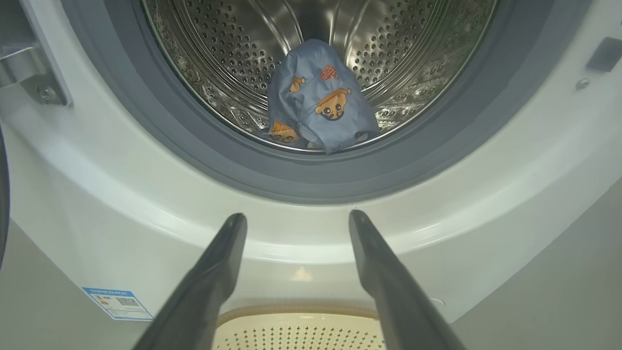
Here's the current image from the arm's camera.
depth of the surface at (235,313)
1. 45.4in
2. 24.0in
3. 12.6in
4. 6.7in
3
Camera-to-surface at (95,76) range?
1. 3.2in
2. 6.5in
2
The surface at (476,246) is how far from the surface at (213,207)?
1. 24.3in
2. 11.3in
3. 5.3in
2
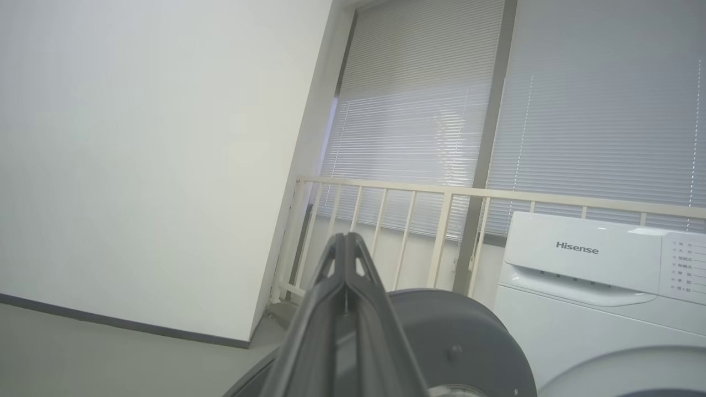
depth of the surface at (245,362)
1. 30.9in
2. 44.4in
2
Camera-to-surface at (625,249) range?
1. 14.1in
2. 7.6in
1
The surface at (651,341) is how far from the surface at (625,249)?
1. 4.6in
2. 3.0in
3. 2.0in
1
